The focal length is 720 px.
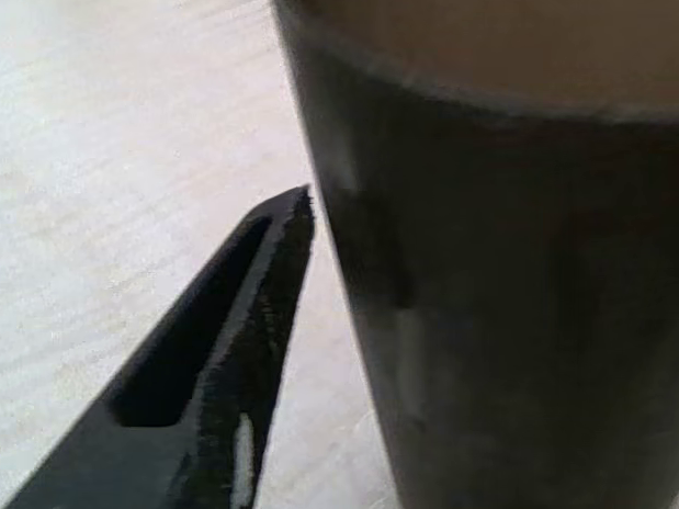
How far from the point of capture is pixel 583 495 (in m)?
0.11

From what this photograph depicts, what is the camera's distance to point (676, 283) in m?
0.08

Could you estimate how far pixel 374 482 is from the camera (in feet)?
0.59

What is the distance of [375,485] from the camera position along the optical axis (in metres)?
0.18

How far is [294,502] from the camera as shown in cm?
17.9

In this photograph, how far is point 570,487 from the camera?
0.366 feet

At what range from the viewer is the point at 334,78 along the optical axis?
0.255 feet
